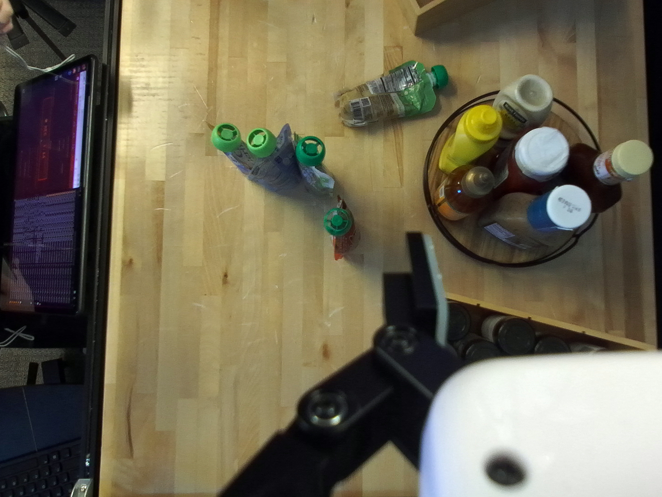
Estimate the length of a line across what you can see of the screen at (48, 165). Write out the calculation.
Actual size ≈ 35.0 cm
Endpoints: (39, 310), (54, 74)
Size in pixels = √((54 − 39)² + (310 − 74)²) = 236 px
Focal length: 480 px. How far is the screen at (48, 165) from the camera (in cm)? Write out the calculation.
Distance from the camera = focal length × actual size ÷ size in pixels = 480 × 35.0 ÷ 236 = 71.2 cm
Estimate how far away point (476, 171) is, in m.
0.505
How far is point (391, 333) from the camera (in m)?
0.118
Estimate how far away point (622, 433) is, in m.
0.074
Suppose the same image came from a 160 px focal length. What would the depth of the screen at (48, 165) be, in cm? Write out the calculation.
Distance from the camera = focal length × actual size ÷ size in pixels = 160 × 35.0 ÷ 236 = 23.7 cm
